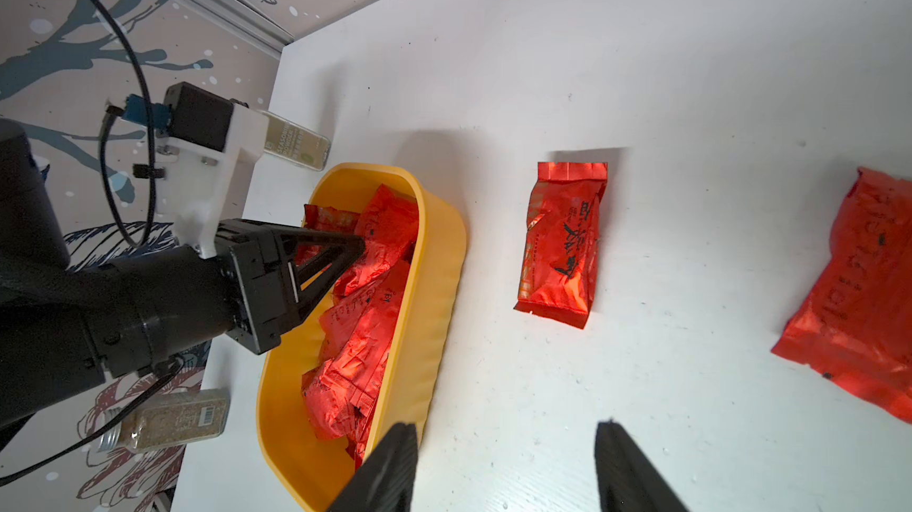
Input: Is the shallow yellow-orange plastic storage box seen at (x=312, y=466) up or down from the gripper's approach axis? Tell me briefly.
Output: Go down.
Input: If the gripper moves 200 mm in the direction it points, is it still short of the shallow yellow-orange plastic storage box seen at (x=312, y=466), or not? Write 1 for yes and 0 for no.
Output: 0
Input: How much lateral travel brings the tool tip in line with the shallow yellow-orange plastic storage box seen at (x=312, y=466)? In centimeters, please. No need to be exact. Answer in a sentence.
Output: Taken left-right from the claw, the shallow yellow-orange plastic storage box seen at (x=312, y=466) is located 16 cm to the left.
